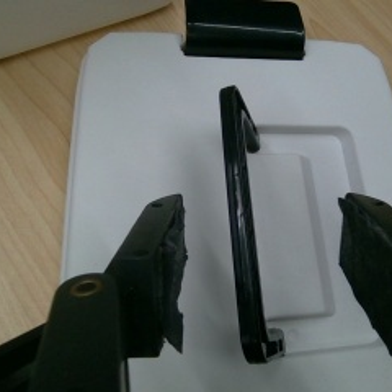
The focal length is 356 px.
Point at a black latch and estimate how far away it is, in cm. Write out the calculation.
Location: (244, 28)
Opposite edges: (186, 26), (305, 31)
Size in the image = √((305 − 186)² + (31 − 26)²) = 119 px
Actual size ≈ 6.5 cm
Distance = focal length × actual size / size in the image = 356 × 6.5 / 119 = 19.4 cm
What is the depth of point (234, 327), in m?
0.149
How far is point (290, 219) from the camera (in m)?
0.173
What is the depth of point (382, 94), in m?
0.206
